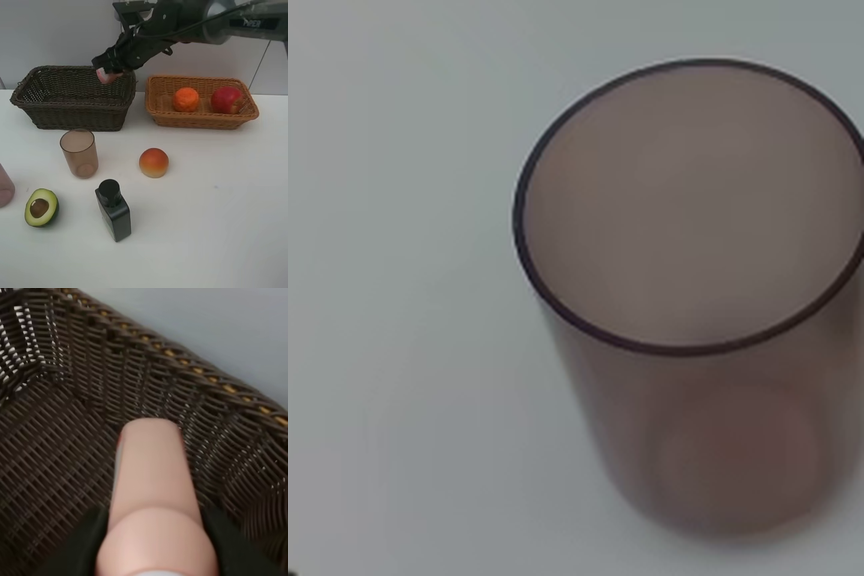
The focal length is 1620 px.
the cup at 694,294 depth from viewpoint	15.6 inches
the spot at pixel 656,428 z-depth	13.1 inches
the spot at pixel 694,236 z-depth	14.9 inches
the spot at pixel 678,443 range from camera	13.3 inches
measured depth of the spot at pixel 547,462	15.9 inches
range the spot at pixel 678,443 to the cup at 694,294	2.6 inches
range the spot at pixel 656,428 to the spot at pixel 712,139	2.6 inches
